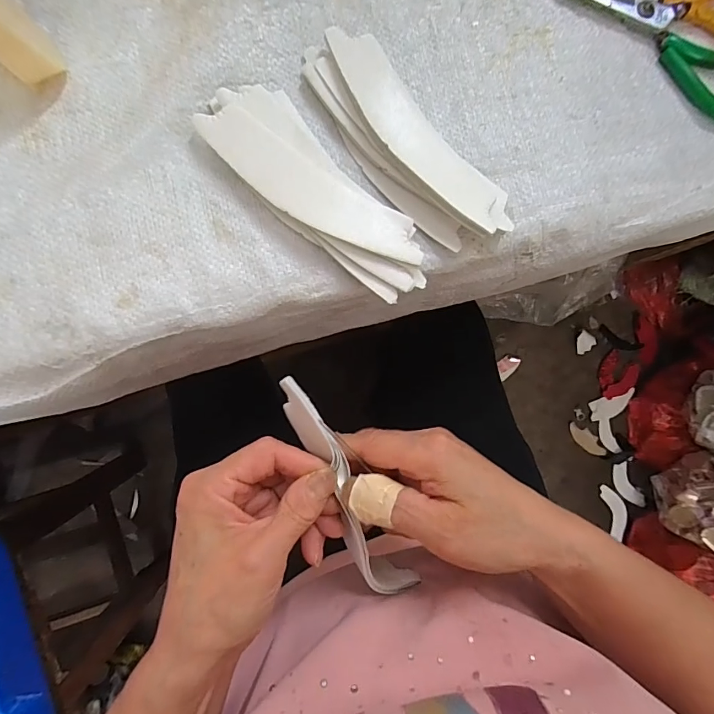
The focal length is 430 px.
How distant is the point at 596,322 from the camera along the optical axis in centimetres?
103.0

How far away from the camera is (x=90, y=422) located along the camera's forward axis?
3.002 feet

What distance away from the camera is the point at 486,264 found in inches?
11.37

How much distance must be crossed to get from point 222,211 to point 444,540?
0.23 m

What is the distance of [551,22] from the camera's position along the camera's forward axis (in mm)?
293

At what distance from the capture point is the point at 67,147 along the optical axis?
26.2 cm

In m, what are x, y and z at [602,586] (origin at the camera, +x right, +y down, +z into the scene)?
(0.121, 0.113, 0.210)

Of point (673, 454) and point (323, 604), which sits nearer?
point (323, 604)

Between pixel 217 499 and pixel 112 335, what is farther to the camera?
pixel 112 335

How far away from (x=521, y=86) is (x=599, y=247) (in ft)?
0.40

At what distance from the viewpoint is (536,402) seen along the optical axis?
3.316ft

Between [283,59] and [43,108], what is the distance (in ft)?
0.49

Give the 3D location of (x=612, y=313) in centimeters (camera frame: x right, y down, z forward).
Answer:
(62.2, -10.6, 103.8)

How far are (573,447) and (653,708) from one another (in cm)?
91.5

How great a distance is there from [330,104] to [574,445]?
98.9 cm

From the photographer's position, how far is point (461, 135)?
28.2 centimetres

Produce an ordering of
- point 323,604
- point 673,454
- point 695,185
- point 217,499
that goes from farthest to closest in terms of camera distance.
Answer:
1. point 673,454
2. point 695,185
3. point 323,604
4. point 217,499

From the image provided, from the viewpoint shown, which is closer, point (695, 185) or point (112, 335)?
point (112, 335)

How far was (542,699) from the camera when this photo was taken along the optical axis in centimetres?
18.1

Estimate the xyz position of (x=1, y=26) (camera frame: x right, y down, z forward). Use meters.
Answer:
(-0.185, -0.172, 0.222)

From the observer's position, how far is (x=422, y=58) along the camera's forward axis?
0.932ft

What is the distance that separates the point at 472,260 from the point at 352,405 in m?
0.60

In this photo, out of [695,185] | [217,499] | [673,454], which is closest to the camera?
[217,499]
